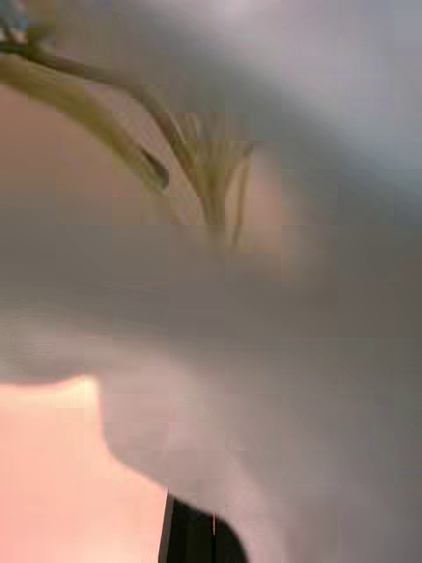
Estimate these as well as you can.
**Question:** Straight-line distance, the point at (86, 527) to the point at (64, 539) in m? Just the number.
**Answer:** 0.013

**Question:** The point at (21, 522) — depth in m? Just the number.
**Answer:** 0.152

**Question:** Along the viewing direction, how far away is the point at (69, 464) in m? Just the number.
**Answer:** 0.144

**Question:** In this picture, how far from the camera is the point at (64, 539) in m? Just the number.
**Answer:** 0.152

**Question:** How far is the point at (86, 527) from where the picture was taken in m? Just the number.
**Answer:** 0.150

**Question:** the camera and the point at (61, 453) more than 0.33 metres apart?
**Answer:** Nope

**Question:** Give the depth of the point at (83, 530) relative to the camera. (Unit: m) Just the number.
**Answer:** 0.151

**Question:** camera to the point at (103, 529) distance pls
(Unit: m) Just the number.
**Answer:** 0.150

